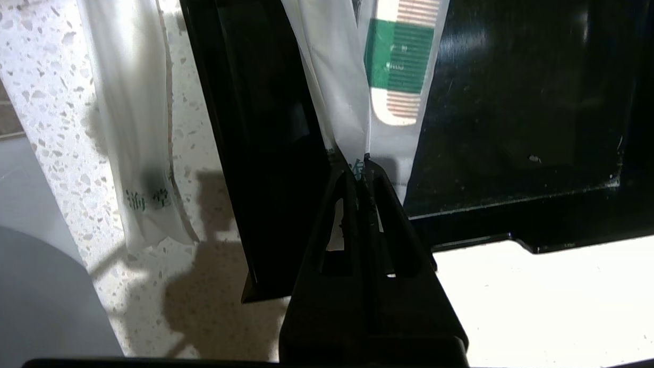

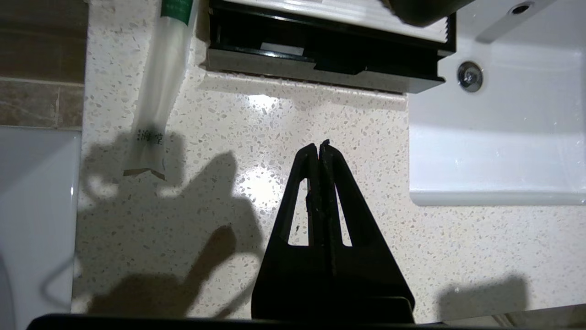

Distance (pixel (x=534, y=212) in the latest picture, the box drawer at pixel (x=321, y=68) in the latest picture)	13.2in
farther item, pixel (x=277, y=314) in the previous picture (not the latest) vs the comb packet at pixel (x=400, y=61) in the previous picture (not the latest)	Pixel (x=277, y=314) in the previous picture (not the latest)
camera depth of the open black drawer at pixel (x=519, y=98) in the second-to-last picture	6.6in
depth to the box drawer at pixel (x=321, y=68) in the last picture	10.2in
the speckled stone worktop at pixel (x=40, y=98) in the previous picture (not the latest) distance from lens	6.5in
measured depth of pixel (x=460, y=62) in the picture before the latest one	6.3in
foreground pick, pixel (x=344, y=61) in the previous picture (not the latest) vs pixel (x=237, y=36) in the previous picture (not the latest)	Pixel (x=344, y=61) in the previous picture (not the latest)
